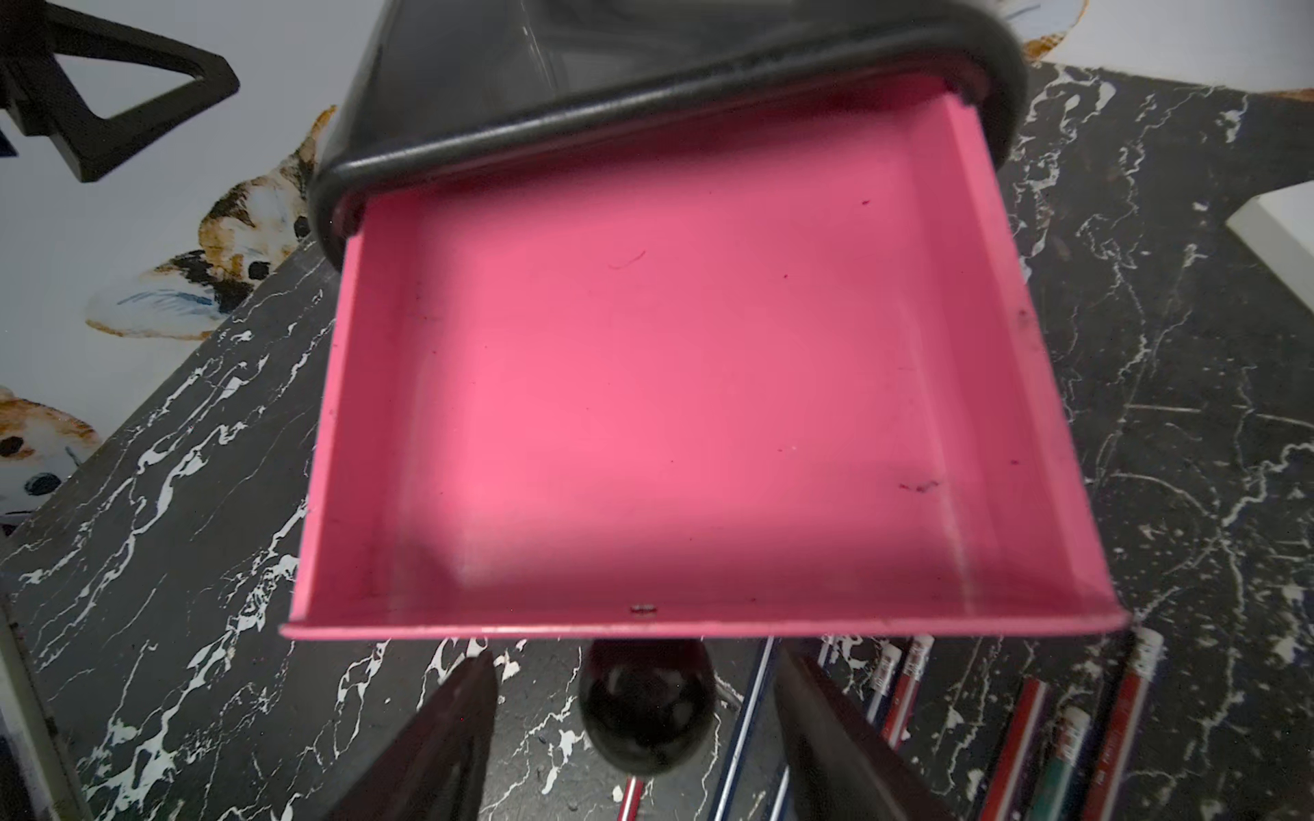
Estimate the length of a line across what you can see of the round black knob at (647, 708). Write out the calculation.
True size ≈ 2.8 cm
Edge pixels: (582, 708), (714, 708)
Size in the image = 714 − 582 = 132 px
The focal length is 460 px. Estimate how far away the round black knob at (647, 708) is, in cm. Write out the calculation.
Distance = focal length × true size ÷ size in the image = 460 × 2.8 ÷ 132 = 9.8 cm
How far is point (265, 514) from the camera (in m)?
0.31
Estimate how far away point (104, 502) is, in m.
0.35
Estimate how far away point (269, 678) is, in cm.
26.4
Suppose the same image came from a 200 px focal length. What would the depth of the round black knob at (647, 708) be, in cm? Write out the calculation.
Distance = focal length × true size ÷ size in the image = 200 × 2.8 ÷ 132 = 4.2 cm
